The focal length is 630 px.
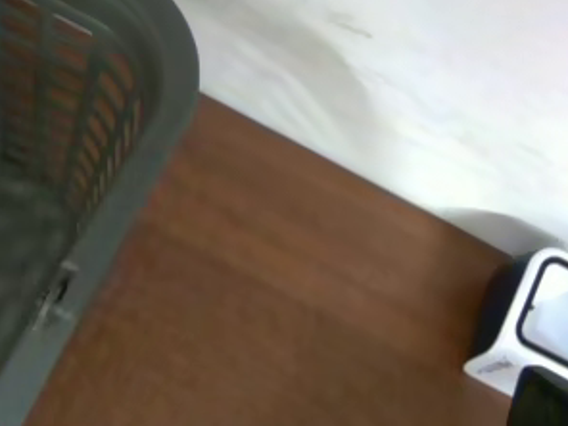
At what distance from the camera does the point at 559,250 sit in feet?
1.946

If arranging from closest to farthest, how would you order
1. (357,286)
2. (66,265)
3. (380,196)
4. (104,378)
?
(66,265)
(104,378)
(357,286)
(380,196)

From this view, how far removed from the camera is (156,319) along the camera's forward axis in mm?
536

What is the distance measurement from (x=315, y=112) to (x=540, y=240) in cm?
25.9

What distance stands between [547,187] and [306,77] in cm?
23.6

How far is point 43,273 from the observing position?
0.486 m

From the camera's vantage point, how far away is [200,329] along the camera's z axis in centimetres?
54.6

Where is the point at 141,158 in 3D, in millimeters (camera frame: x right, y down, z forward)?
(-65, -25, 278)

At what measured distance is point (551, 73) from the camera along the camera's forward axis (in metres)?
0.479

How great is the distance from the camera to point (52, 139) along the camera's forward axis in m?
0.443

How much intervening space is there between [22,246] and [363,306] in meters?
0.318

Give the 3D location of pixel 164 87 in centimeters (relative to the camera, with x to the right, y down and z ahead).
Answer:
(-5.8, -6.0, 29.2)

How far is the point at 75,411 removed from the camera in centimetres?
48.7

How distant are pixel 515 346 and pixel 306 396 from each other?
18.7 cm

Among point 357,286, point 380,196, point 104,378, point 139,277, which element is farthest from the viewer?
point 380,196

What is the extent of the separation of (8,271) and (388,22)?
35.6cm

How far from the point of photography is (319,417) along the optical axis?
0.556 metres

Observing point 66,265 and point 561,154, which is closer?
point 66,265

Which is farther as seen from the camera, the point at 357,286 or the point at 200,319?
the point at 357,286

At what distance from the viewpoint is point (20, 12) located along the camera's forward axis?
338mm

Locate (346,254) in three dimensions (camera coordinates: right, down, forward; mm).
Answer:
(58, 40, 624)

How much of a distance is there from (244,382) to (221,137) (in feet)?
0.784

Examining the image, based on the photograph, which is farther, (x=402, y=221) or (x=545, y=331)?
(x=402, y=221)
